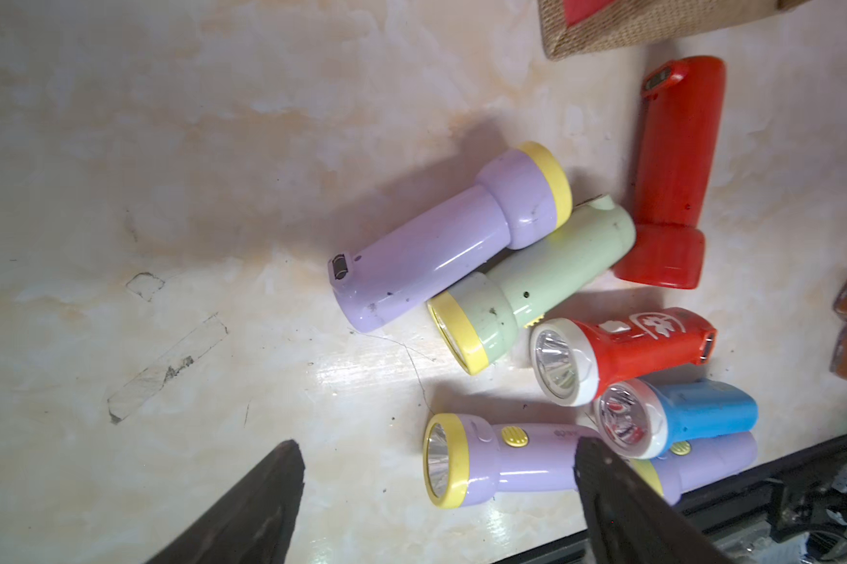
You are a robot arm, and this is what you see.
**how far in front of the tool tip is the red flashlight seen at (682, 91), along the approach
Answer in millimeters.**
141 mm.

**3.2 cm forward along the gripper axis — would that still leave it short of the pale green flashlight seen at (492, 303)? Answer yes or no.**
Yes

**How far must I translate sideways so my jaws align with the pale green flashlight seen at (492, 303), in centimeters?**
Probably 2.7 cm to the right.

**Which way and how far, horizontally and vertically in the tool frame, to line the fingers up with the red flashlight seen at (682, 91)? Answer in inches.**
To line the gripper up with the red flashlight seen at (682, 91) in its own frame, it should move 5.4 in to the right and 3.7 in up.

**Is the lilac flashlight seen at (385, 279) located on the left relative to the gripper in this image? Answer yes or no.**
Yes

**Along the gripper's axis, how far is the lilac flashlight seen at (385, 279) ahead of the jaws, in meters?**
Looks like 0.069 m.

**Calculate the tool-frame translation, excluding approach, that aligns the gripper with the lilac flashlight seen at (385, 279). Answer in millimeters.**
Move the gripper 23 mm to the left and 22 mm up.

